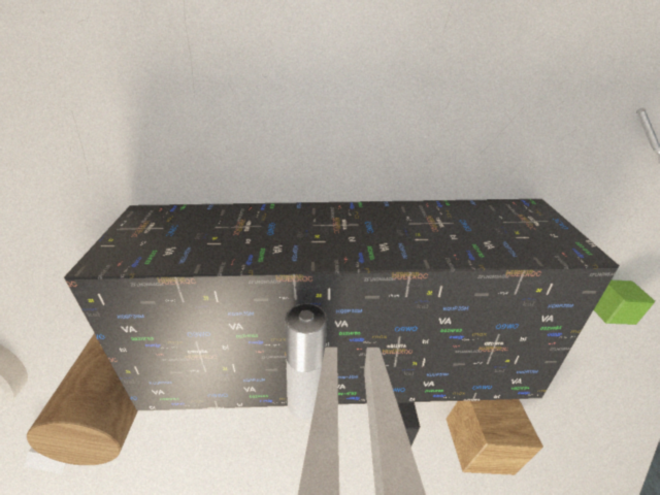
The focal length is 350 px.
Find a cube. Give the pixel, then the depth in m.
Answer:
(623, 303), 0.231 m

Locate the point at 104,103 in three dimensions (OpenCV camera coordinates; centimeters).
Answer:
(-11.0, -7.0, 17.2)

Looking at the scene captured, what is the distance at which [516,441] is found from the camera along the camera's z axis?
28.2 cm

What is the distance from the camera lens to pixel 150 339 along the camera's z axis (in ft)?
0.56

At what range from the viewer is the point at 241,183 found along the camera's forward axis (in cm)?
19.8

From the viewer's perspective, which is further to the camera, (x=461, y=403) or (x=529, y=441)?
(x=461, y=403)

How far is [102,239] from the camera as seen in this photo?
0.17 meters

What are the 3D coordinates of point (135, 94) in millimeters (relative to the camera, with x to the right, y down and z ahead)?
(-94, -74, 171)

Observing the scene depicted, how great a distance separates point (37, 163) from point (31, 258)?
0.07 meters

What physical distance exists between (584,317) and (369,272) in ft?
0.36

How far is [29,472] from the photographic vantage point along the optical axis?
0.38 metres

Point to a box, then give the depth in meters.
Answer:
(372, 279), 0.155 meters

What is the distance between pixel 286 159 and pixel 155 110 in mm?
68

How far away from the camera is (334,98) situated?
0.573ft

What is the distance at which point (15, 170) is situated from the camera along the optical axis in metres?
0.19

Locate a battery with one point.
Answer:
(304, 356)

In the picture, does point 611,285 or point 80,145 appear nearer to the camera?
point 80,145

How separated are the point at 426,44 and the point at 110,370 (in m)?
0.25

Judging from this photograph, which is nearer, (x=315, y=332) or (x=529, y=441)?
(x=315, y=332)

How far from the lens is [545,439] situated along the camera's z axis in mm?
375

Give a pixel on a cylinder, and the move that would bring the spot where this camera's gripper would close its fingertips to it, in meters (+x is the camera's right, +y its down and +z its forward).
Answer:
(85,414), offset (-0.140, 0.045, 0.049)
